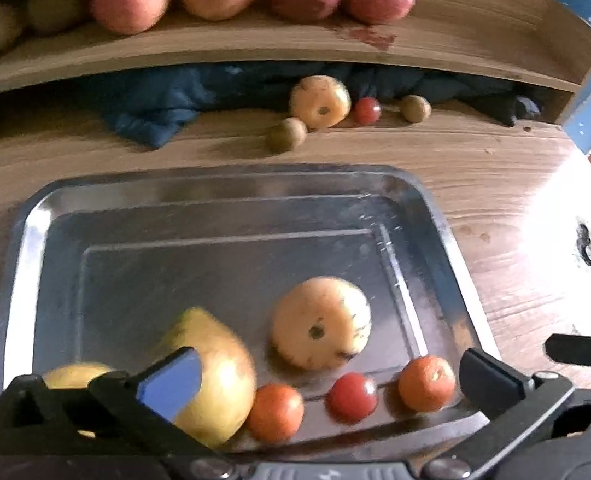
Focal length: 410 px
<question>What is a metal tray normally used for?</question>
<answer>It is normally used for holding, carrying or serving food and other items.</answer>
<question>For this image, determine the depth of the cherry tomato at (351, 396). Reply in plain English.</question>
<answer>About 200 millimetres.</answer>
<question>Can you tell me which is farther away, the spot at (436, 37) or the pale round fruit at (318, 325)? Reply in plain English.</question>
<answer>It would be the spot at (436, 37).</answer>
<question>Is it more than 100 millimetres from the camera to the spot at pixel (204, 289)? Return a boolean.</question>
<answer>True</answer>
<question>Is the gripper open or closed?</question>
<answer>The gripper is open, with its fingers spread wide apart.</answer>
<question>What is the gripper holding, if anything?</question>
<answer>The gripper does not appear to be holding anything.</answer>
